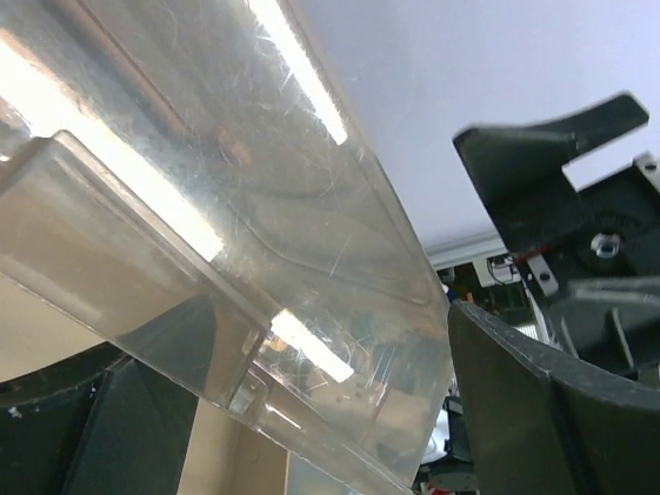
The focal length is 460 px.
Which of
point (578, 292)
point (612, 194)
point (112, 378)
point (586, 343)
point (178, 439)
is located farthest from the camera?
point (612, 194)

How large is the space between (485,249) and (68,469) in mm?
762

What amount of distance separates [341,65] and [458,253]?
1.276 feet

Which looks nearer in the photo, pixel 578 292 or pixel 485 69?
pixel 578 292

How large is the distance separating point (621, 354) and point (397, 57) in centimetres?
41.1

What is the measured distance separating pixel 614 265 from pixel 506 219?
64mm

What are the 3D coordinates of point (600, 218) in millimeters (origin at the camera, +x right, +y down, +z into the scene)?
(158, -17, 265)

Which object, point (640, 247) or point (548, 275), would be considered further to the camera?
point (548, 275)

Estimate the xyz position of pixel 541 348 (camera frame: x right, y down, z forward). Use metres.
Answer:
(0.046, 0.022, 0.099)

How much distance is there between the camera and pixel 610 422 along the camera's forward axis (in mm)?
61

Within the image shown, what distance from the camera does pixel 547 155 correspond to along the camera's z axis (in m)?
0.255

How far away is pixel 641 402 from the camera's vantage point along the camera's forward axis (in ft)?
0.207

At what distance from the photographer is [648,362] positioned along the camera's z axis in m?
0.218

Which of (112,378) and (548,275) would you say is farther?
(548,275)

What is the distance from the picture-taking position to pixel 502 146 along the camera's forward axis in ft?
0.782

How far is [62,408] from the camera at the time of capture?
0.218 feet

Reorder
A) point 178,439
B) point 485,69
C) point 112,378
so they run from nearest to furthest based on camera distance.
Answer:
point 112,378 < point 178,439 < point 485,69

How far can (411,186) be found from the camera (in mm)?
677

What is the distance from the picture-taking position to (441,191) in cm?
68.2

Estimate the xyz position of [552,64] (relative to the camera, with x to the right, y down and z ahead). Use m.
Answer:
(0.258, -0.213, 0.528)

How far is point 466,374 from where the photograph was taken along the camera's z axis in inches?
4.92

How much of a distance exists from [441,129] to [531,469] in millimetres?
558

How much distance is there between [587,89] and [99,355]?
0.620m
